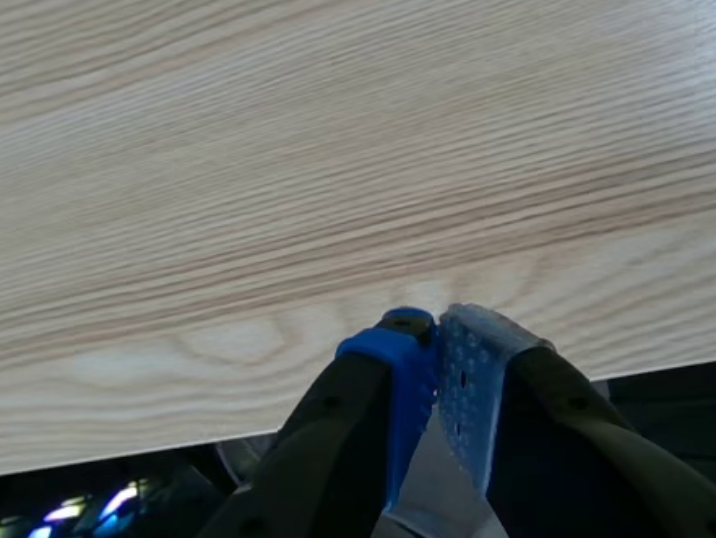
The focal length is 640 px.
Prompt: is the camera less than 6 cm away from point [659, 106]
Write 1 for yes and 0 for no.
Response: 0

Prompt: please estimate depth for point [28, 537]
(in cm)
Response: 73.6

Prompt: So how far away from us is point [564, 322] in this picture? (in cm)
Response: 16.3

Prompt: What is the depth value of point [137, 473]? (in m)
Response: 0.929

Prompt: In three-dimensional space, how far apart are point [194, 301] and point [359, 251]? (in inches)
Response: 2.2

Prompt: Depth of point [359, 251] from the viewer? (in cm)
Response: 18.5

